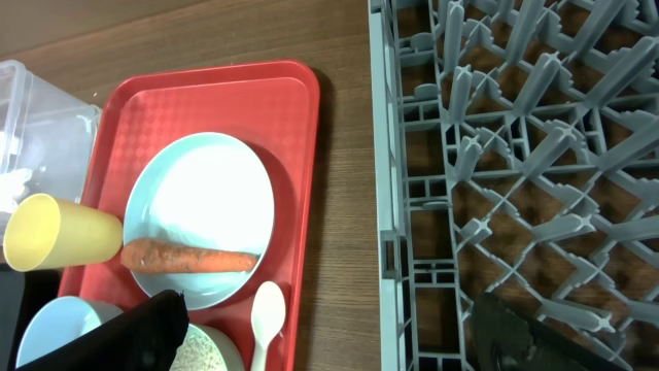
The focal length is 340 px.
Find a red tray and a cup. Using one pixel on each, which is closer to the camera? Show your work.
Red tray: pixel (250, 102), depth ≈ 38.2 cm
Cup: pixel (63, 235), depth ≈ 31.8 cm
Comparison: 31.8 < 38.2
Answer: cup
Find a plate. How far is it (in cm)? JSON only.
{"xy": [202, 197], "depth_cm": 36.9}
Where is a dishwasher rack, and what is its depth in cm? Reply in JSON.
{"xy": [497, 133], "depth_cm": 26.9}
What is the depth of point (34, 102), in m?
0.370
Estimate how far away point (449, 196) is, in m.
0.276
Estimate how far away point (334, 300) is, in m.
0.306
